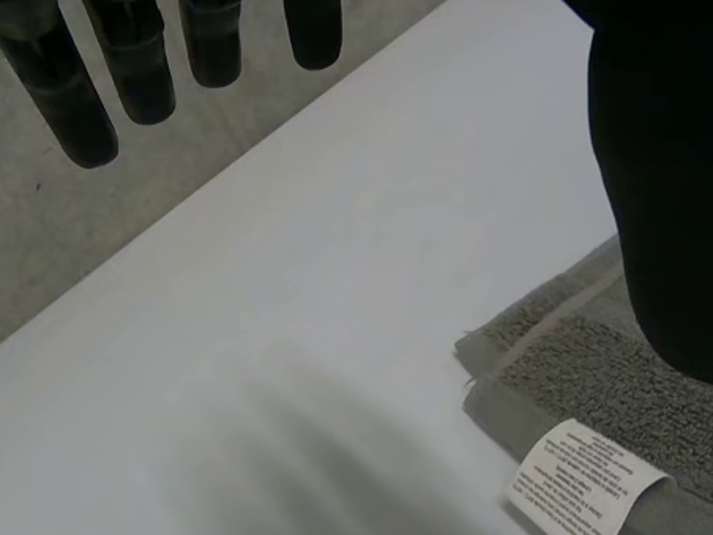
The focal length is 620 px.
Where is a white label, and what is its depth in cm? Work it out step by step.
Position in the image: (579, 483)
Opposite edges: (532, 448), (624, 520)
Span in the image = sqrt((624 - 532)**2 + (520 - 448)**2) = 117 px
Physical span ~ 4.2 cm
Distance = focal length * physical span / span in the image = 620 * 4.2 / 117 = 22.3 cm
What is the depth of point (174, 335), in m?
0.454
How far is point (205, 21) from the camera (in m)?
0.138
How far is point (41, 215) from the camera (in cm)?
61.4
